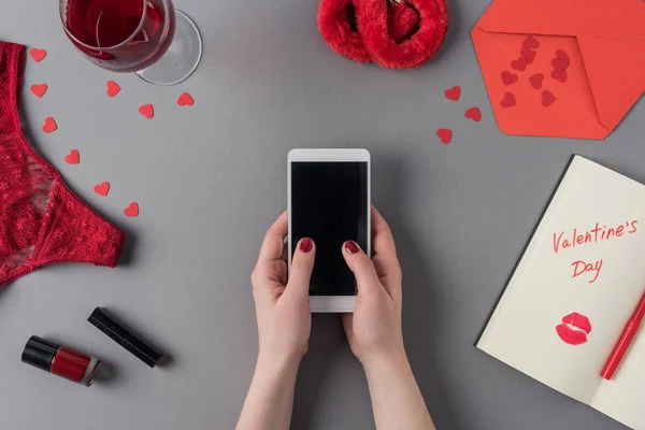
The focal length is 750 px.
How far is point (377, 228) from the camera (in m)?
0.704
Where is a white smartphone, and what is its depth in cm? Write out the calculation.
Position in the image: (330, 218)
Opposite edges: (326, 149), (332, 311)
Size in pixels = √((332 − 326)² + (311 − 149)²) = 162 px
True size ≈ 14.9 cm
Distance = focal length × true size / size in pixels = 750 × 14.9 / 162 = 69.0 cm
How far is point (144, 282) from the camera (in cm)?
71.6
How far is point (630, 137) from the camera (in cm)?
72.3
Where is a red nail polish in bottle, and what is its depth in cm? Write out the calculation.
Position in the image: (60, 360)
Opposite edges: (25, 347), (96, 374)
Size in pixels = √((96 − 25)² + (374 − 347)²) = 76 px
True size ≈ 7.0 cm
Distance = focal length × true size / size in pixels = 750 × 7.0 / 76 = 69.1 cm
